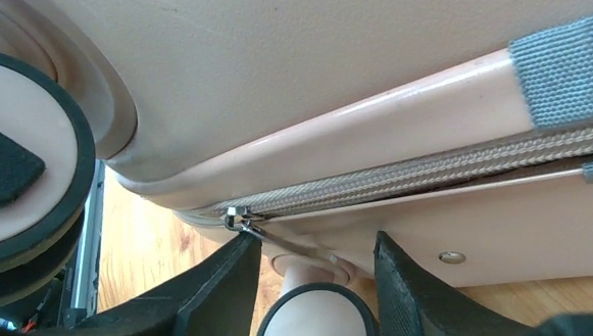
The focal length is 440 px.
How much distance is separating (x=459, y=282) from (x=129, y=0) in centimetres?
16.2

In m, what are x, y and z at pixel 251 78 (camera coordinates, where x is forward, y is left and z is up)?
(0.103, 0.010, 0.021)

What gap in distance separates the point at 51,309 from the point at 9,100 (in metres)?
0.42

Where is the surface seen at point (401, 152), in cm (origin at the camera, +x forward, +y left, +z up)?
(10.2, -2.5, 0.4)

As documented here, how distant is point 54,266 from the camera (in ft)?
0.43

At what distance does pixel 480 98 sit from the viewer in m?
0.09

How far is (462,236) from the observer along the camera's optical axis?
0.476 feet

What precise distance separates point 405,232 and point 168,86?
0.09 metres

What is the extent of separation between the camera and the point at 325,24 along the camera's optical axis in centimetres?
8.8

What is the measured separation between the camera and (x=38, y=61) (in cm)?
12.2

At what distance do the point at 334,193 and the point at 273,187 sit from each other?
1.9 cm

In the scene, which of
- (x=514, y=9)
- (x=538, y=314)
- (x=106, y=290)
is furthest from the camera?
(x=106, y=290)

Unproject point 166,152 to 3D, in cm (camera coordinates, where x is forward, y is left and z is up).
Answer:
(13.3, 3.8, 0.4)

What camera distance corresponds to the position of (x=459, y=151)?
9.6 centimetres

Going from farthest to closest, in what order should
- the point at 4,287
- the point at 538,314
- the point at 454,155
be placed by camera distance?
the point at 538,314
the point at 4,287
the point at 454,155

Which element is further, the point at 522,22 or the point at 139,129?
the point at 139,129

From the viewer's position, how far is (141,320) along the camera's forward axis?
7.6 centimetres

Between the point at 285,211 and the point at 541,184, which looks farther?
the point at 285,211

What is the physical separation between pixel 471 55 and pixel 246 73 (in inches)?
1.93

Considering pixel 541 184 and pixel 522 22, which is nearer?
pixel 522 22

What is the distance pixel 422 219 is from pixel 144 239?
365mm

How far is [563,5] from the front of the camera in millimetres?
72

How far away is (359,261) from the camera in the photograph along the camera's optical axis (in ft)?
0.61
